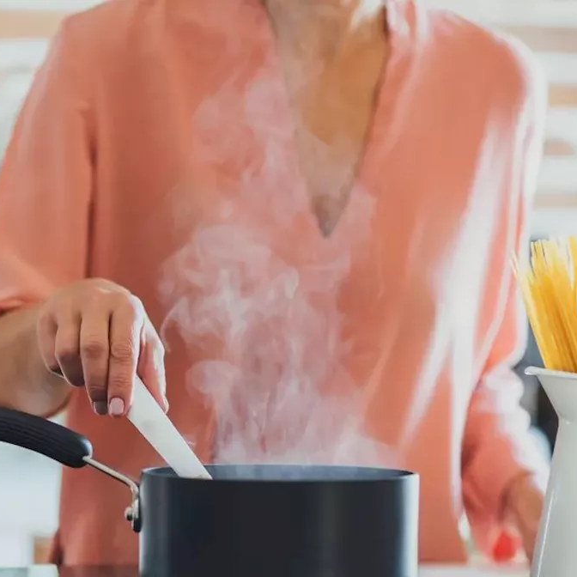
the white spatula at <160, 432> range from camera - 48.6 in
